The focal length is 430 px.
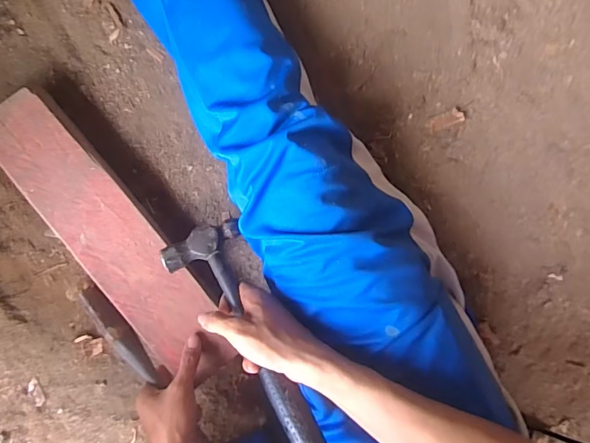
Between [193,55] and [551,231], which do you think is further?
[551,231]

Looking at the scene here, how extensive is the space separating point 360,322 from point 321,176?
147 millimetres

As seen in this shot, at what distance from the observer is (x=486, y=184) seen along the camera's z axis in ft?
1.82

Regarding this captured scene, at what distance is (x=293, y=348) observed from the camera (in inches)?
16.29

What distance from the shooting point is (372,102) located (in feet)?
1.77

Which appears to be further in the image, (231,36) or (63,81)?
(63,81)

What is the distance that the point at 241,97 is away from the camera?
44.7 centimetres

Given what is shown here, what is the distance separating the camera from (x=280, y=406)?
1.435ft

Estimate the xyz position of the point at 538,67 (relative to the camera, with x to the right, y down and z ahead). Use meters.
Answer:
(0.286, -0.185, 0.543)

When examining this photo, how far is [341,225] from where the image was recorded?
0.43 metres

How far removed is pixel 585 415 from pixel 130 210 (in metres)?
0.60

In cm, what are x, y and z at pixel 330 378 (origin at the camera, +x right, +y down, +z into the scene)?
(3.0, 14.1, 40.5)

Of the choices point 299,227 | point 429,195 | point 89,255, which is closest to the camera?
point 299,227

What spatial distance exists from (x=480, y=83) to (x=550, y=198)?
0.530 feet

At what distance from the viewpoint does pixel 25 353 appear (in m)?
0.59

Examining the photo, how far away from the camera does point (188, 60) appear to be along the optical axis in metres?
0.46

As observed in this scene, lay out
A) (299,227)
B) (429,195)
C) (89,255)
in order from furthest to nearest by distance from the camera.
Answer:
1. (429,195)
2. (89,255)
3. (299,227)

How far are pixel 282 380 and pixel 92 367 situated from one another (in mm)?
308

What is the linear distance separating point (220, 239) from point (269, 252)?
0.07m

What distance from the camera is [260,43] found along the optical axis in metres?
0.44

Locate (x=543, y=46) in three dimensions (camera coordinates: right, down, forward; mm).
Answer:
(291, -208, 540)

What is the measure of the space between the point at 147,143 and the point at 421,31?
1.202ft

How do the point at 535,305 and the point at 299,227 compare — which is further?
the point at 535,305
